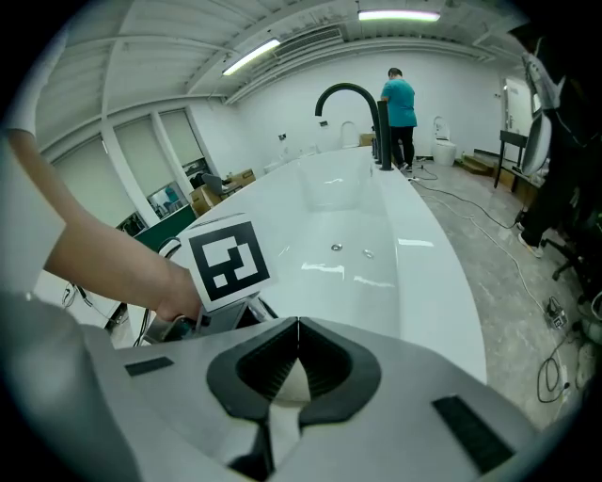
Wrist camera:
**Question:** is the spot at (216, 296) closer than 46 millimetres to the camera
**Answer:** No

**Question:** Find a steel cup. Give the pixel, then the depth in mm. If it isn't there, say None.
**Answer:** None

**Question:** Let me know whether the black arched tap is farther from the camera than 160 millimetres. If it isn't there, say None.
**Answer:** Yes

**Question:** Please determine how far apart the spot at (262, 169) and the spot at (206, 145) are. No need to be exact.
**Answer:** 1761 millimetres

